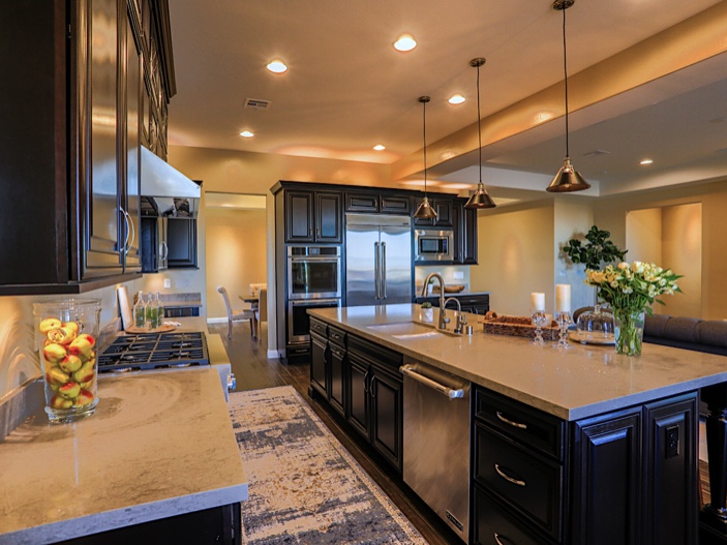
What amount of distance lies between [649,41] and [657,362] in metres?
2.30

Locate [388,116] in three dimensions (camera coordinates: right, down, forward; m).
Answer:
(0.27, -1.70, 4.60)

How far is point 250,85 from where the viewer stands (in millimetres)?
3718

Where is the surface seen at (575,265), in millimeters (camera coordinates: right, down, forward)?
(4236, -145, 8550)

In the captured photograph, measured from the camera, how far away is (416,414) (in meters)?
2.27

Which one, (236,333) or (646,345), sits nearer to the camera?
(646,345)

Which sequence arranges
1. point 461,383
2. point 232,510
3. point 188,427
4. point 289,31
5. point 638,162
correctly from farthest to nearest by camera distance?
1. point 638,162
2. point 289,31
3. point 461,383
4. point 188,427
5. point 232,510

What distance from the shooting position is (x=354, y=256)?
5.86 metres

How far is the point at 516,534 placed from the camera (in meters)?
1.63

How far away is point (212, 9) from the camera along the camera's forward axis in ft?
8.55

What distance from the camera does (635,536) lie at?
1571 millimetres

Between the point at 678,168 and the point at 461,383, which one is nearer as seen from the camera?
the point at 461,383

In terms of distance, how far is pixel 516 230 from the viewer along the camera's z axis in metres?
9.33

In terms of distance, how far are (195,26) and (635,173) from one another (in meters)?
7.38

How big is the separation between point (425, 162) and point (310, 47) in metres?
2.95

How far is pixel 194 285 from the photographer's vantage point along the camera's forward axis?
17.5ft

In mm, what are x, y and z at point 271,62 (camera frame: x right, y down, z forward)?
(-720, -1640, 3294)

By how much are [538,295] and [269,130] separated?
3.79 metres

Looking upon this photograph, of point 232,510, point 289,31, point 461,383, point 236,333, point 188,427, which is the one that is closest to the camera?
point 232,510

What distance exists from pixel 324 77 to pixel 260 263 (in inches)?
295

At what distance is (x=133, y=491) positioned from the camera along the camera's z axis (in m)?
0.89

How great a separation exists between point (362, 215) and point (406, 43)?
302 cm

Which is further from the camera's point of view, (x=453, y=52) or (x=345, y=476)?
(x=453, y=52)
